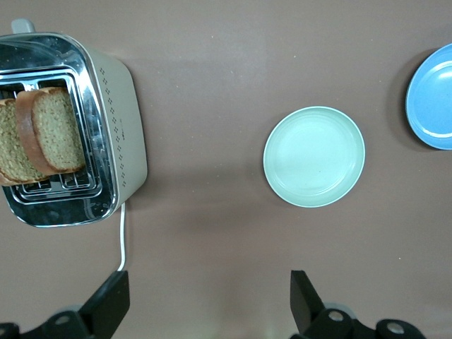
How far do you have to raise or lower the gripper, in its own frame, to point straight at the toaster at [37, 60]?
It's 18.2cm up.
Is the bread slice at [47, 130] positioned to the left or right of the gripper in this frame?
The bread slice at [47, 130]? left.
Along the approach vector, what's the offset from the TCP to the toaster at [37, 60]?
17.7cm or so.
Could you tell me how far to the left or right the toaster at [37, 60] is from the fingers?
Estimate: 22.0cm left.
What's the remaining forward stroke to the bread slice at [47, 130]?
I'd say 16.3cm.
